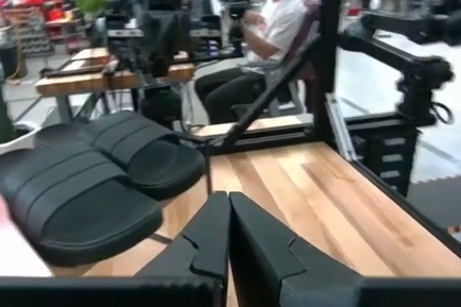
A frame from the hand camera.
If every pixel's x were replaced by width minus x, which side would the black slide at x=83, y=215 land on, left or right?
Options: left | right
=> right
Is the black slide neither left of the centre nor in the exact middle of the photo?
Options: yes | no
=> no
